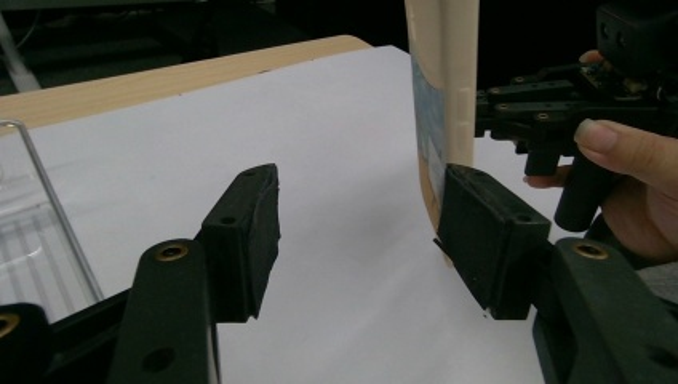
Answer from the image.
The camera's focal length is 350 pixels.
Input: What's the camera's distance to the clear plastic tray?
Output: 23.0 centimeters.
